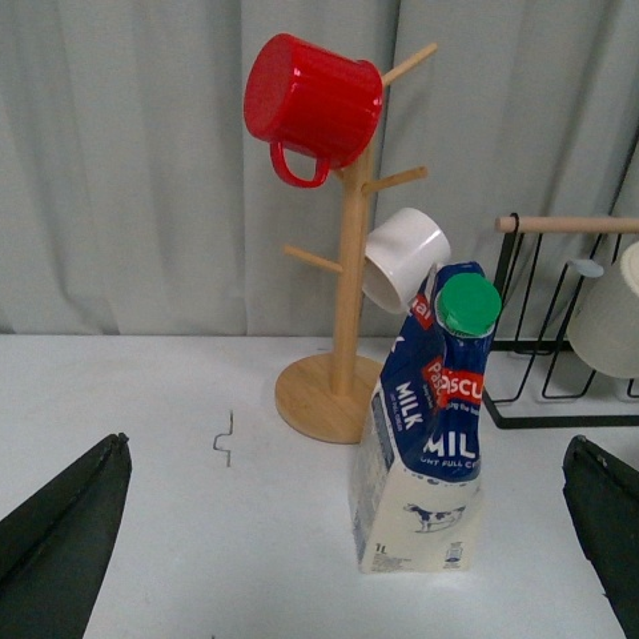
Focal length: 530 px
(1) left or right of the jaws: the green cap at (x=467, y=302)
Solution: right
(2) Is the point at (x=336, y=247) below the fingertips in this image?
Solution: no
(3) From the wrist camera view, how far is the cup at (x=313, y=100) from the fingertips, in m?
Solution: around 0.266 m
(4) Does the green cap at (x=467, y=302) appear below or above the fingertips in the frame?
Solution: above
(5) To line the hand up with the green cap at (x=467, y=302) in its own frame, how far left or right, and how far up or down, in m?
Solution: right by 0.078 m, down by 0.048 m
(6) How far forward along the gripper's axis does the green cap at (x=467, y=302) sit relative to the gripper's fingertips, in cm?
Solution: around 15.1 cm
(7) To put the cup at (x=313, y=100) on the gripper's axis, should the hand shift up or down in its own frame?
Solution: up
